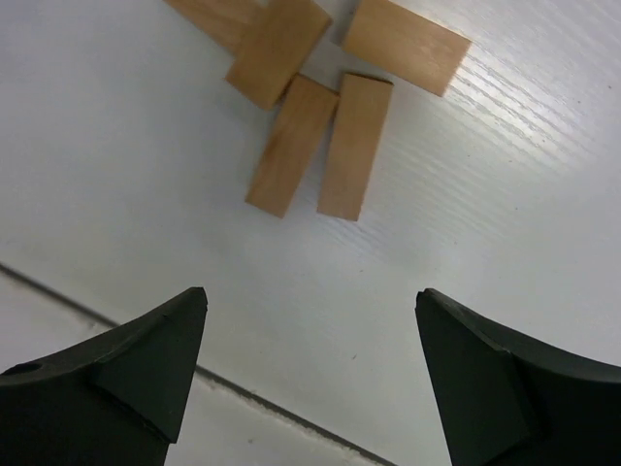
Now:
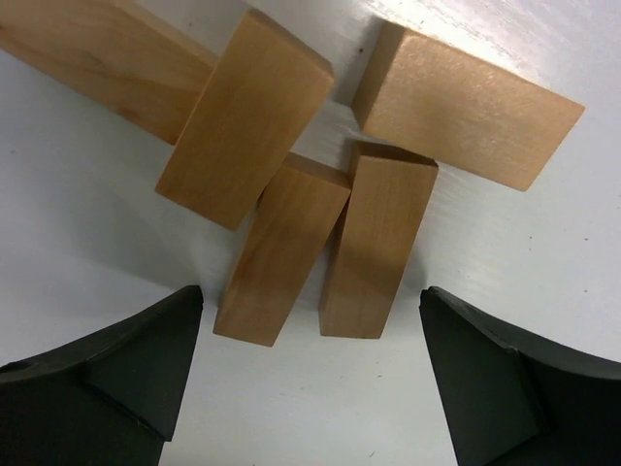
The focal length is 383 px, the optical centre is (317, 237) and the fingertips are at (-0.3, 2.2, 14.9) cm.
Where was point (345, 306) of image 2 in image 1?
[334, 187]
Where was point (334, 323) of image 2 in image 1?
[327, 200]
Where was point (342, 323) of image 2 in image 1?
[331, 201]
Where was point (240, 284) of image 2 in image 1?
[266, 162]
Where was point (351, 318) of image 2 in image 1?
[338, 198]
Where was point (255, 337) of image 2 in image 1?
[272, 208]
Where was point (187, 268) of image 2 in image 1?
[236, 142]
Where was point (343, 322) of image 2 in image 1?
[333, 200]
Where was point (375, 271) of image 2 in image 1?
[354, 160]
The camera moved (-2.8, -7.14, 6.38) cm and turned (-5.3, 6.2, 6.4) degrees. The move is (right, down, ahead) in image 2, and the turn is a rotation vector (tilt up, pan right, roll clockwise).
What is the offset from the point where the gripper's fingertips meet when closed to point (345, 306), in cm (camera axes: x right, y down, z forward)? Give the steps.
Same point in image 1: (334, 187)
Lens distortion: small
With the camera's turn undone = (334, 187) rotated by (5.3, -6.2, -6.4) degrees = (285, 151)
Parallax in y = 151 - 306 = -155 px
Pixels from centre = 151 - 237 = -86 px
Depth = (focal length × move down - pixels from centre × move ahead) / parallax = (383 × (-7.14) - (-86) × 6.38) / (-155) = (-2734.62 - (-548.68)) / (-155) = -2185.94 / (-155) = 14.1 cm
Right of the camera = (x - centre x) × depth / focal length = (345 - 317) × 14.1 / 383 = 1.0 cm
Down from the camera = (y - centre y) × depth / focal length = (306 - 237) × 14.1 / 383 = 2.5 cm
Offset = (right, down, depth) - fingertips = (1.0, 2.5, 14.1) - (-0.3, 2.2, 14.9) = (1.3, 0.3, -0.8) cm
Would closing now pinch that exact spot? yes
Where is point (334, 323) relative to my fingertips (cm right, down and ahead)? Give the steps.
Same point in image 1: (327, 200)
Lens distortion: small
With the camera's turn undone = (327, 200) rotated by (5.3, -6.2, -6.4) degrees = (279, 165)
Parallax in y = 165 - 323 = -158 px
Pixels from centre = 165 - 237 = -72 px
Depth = (focal length × move down - pixels from centre × move ahead) / parallax = (383 × (-7.14) - (-72) × 6.38) / (-158) = (-2734.62 - (-459.36)) / (-158) = -2275.26 / (-158) = 14.4 cm
Right of the camera = (x - centre x) × depth / focal length = (334 - 317) × 14.4 / 383 = 0.6 cm
Down from the camera = (y - centre y) × depth / focal length = (323 - 237) × 14.4 / 383 = 3.2 cm
Offset = (right, down, depth) - fingertips = (0.6, 3.2, 14.4) - (-0.3, 2.2, 14.9) = (0.9, 1.0, -0.5) cm
Would closing now pinch that exact spot? yes
